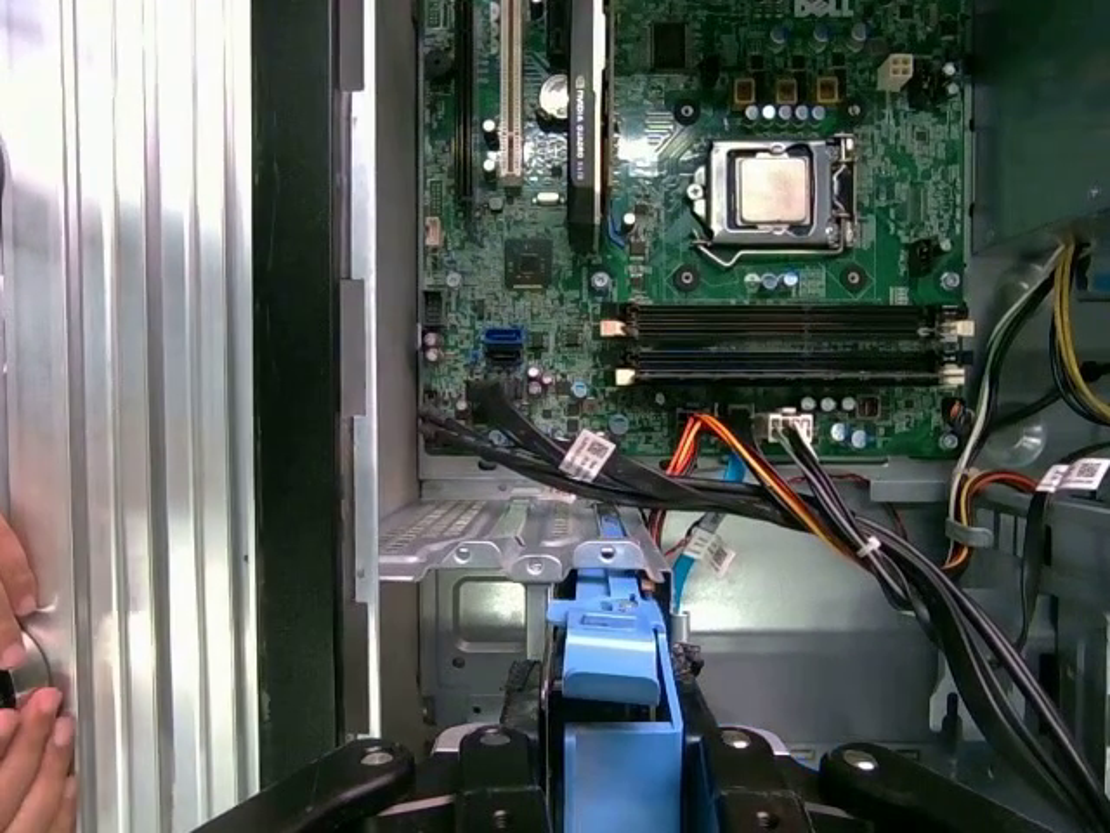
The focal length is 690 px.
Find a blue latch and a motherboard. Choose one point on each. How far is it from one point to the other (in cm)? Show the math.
Blue latch: pixel (611, 655), depth ≈ 12.4 cm
Motherboard: pixel (696, 203), depth ≈ 30.7 cm
Gap across the image ≈ 15.0 cm
Depth gap = 30.7 - 12.4 = 18.3 cm
Distance = √(gap across the image² + depth gap²) = √(15.0² + 18.3²) = 23.7 cm
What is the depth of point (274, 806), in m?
0.090
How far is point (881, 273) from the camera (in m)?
0.308
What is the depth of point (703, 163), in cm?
30.8
